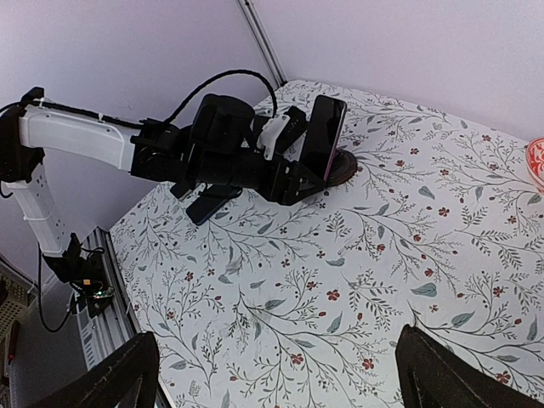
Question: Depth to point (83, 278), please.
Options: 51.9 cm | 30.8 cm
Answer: 51.9 cm

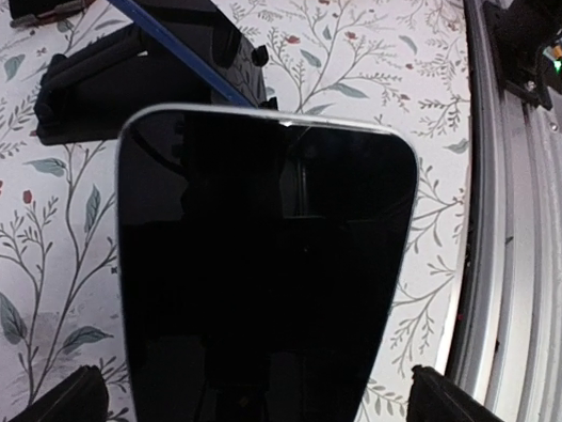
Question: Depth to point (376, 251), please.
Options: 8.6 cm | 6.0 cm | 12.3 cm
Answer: 8.6 cm

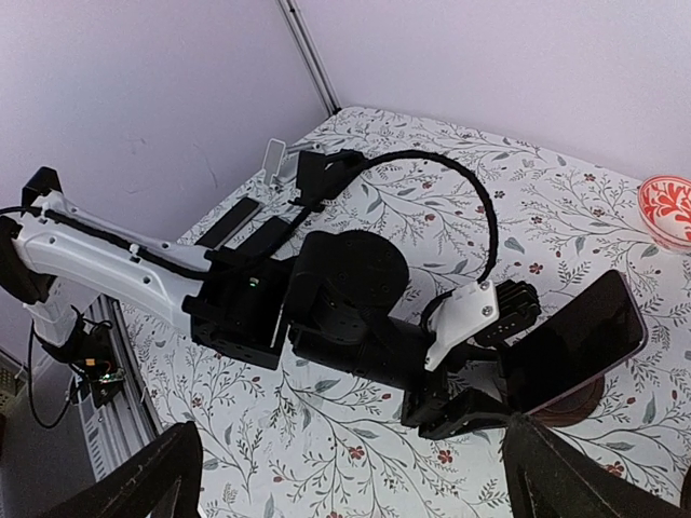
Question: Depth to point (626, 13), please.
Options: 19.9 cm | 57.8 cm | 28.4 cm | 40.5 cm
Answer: 28.4 cm

